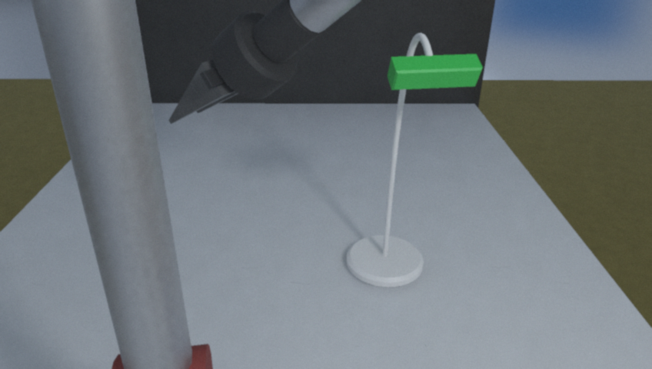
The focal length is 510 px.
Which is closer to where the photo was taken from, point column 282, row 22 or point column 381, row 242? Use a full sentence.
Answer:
Checking point column 282, row 22 against point column 381, row 242, the one with less depth is point column 282, row 22.
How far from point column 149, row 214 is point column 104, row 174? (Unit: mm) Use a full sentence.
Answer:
Measured in 3D, the distance from point column 104, row 174 to point column 149, row 214 is 32 mm.
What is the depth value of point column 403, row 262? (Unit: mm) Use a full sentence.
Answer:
Looking through the camera, point column 403, row 262 is about 764 mm away.
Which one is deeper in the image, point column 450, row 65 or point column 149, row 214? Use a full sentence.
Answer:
Given point column 149, row 214 and point column 450, row 65, the farther one from the lens is point column 450, row 65.
